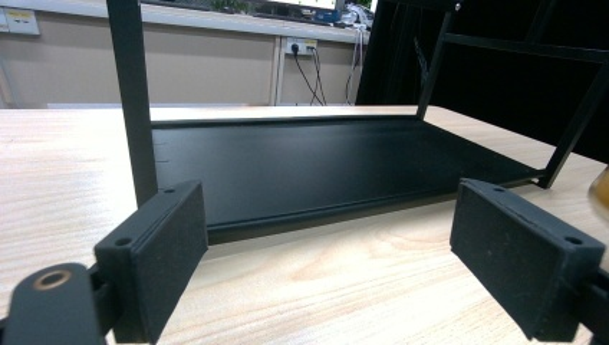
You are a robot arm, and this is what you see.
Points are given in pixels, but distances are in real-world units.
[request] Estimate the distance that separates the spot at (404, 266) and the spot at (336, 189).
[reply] about 0.07 meters
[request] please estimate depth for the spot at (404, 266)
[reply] about 0.19 meters
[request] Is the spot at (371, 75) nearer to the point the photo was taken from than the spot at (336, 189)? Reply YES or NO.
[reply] NO
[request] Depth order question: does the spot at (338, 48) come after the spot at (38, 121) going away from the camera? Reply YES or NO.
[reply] YES
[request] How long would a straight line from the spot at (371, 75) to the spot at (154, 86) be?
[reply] about 0.96 meters
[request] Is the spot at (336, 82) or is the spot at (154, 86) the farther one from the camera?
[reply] the spot at (336, 82)
